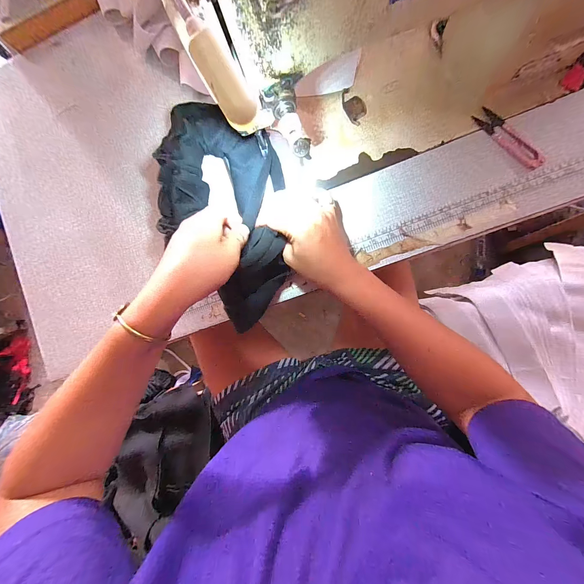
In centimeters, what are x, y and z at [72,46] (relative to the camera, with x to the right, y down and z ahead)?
(-35.2, -39.4, 41.6)

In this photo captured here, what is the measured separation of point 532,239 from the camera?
0.845 m

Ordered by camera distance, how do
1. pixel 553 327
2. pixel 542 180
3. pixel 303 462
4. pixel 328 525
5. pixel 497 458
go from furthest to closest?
1. pixel 553 327
2. pixel 542 180
3. pixel 303 462
4. pixel 497 458
5. pixel 328 525

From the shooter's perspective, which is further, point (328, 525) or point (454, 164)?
point (454, 164)

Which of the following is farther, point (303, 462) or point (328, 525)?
point (303, 462)

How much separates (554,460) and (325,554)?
196mm

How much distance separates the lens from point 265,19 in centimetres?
17.6

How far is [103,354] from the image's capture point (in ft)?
0.735

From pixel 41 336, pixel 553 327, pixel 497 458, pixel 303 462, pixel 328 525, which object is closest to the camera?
pixel 328 525

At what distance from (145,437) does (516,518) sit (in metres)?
0.657

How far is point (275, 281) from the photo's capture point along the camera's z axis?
0.344 meters

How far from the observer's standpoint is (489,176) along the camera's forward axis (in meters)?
0.336

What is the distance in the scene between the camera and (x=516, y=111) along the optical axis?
0.333 meters

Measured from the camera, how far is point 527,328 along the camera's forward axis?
0.509 meters

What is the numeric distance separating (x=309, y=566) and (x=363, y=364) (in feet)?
1.024

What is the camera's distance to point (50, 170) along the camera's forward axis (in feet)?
1.400

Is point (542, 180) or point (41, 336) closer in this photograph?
point (542, 180)

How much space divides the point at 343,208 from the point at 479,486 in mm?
322

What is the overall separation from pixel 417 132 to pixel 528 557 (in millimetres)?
425

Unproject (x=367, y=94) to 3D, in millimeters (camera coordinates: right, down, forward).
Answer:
(104, -273, 359)

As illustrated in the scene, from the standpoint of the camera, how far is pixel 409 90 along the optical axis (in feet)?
1.162

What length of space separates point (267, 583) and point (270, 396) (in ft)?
1.014

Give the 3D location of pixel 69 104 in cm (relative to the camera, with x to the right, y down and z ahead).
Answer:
(-35.8, -30.2, 41.7)
